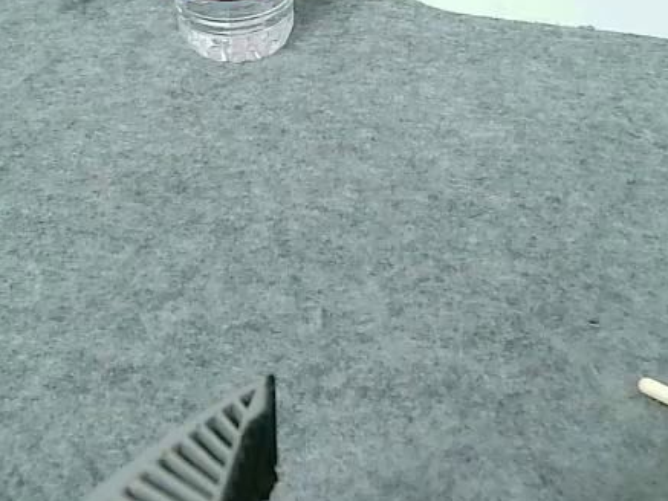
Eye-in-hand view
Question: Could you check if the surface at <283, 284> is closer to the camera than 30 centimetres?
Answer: Yep.

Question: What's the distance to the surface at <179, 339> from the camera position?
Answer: 23.8 centimetres.

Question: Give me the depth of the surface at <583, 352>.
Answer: 23.6 centimetres.

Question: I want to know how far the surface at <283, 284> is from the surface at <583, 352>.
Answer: 10.8 centimetres.

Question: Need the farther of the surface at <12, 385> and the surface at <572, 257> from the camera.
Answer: The surface at <572, 257>.

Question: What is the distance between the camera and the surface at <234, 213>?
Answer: 28.4 centimetres.

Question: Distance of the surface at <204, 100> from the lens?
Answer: 34.2 centimetres.

